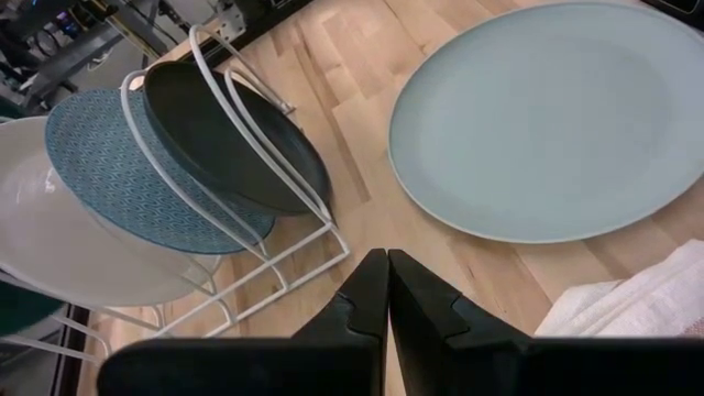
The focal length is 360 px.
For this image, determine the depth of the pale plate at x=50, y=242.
29.7 centimetres
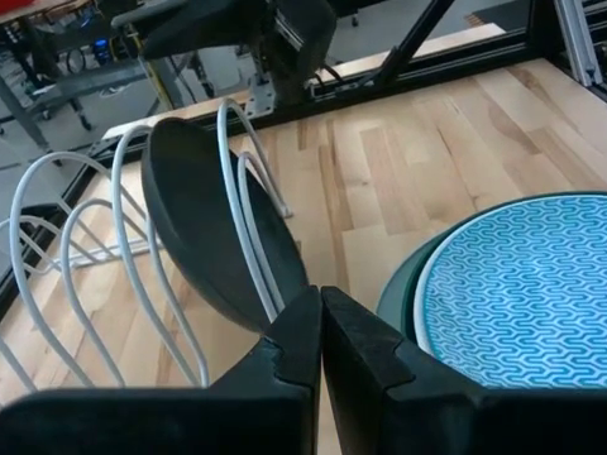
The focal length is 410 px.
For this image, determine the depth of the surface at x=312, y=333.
7.6 centimetres
